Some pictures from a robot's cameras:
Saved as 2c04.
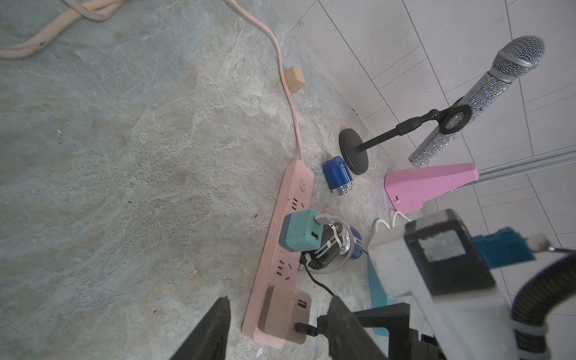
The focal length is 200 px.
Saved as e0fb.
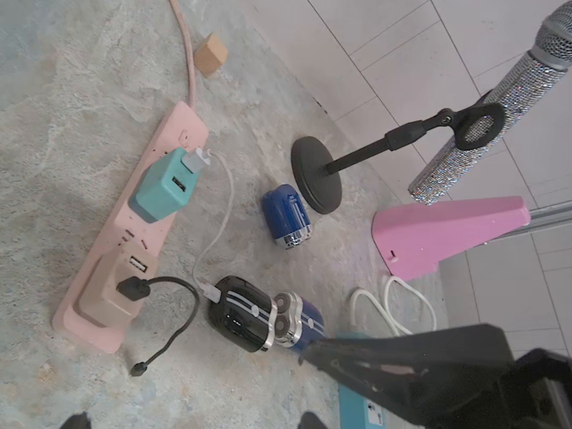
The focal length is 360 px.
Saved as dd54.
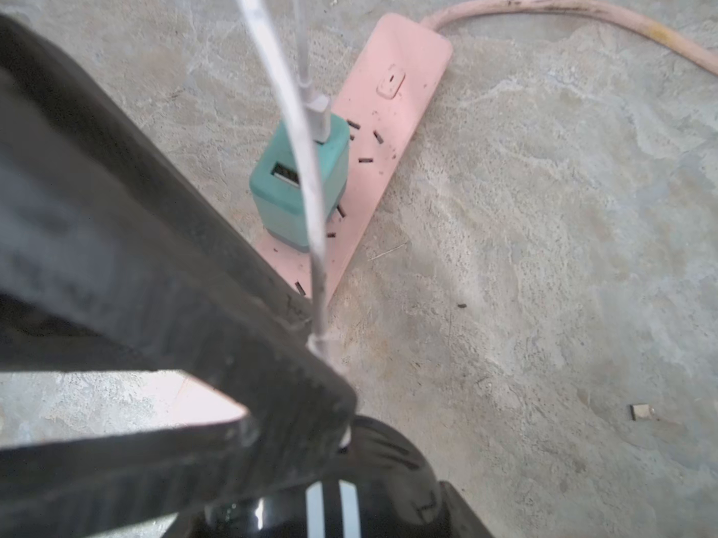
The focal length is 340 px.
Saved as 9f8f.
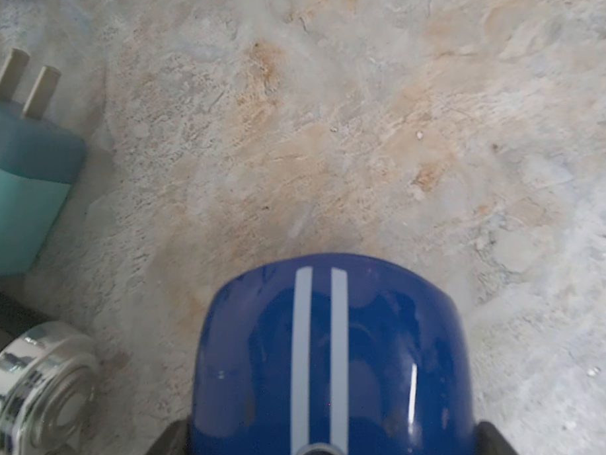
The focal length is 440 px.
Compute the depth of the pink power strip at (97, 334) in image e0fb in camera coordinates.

8.5 inches

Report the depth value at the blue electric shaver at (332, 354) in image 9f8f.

3.0 inches

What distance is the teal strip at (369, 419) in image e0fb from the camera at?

17.0 inches

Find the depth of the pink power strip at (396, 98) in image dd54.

7.6 inches

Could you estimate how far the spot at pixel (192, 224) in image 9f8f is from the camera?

5.4 inches

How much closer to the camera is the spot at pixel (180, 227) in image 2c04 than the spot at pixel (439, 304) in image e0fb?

25.4 inches

